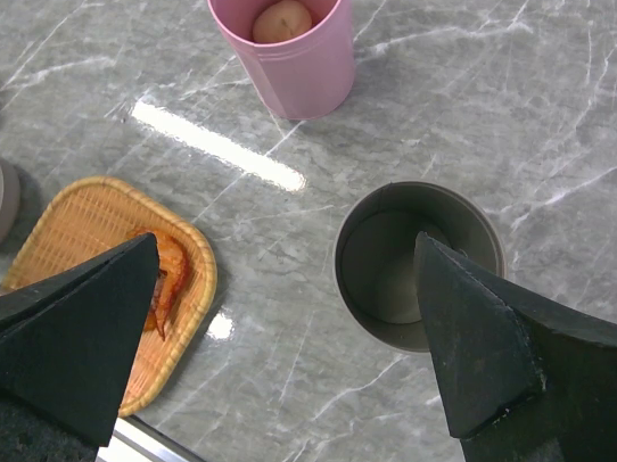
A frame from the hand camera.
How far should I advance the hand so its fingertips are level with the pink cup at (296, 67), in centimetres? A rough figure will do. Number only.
21
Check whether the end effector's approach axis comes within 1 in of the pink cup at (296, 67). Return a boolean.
False
